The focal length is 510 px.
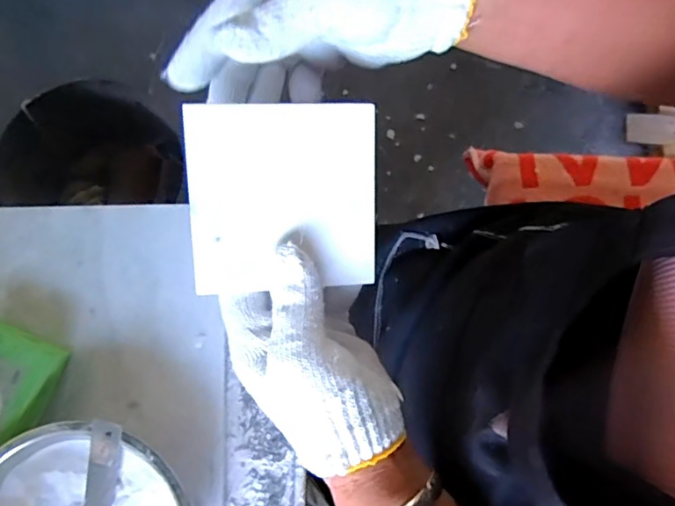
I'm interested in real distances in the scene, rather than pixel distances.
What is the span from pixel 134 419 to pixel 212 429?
0.053 metres

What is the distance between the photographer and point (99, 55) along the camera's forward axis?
3.837ft

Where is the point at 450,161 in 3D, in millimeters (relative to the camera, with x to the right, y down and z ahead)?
(280, -228, 1268)

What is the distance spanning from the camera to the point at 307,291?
27.2cm

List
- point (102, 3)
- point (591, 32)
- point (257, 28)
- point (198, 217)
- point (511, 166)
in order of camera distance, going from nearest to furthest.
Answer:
point (257, 28) < point (198, 217) < point (591, 32) < point (511, 166) < point (102, 3)

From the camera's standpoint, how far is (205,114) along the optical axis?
0.259m

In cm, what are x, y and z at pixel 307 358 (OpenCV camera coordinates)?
(-1.5, 5.4, 25.9)

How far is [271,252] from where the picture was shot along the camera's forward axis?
281 millimetres

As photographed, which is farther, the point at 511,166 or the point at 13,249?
the point at 511,166

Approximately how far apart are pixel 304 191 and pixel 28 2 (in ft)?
3.681

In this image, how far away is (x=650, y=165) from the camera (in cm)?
56.9

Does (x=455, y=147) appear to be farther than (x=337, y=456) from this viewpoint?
Yes

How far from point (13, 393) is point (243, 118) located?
233 millimetres

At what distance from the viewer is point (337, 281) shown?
0.969 feet

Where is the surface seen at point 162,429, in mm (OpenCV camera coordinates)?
(-121, 122, 354)

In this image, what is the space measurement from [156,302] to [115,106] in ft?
2.165

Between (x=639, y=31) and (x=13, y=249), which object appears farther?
(x=13, y=249)

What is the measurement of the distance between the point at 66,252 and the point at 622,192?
1.805 ft

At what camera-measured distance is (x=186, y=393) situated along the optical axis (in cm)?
36.1

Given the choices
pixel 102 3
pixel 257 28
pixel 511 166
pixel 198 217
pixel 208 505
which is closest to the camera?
pixel 257 28

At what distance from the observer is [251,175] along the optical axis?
271mm

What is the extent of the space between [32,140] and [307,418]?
2.691ft

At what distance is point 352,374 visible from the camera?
268 millimetres
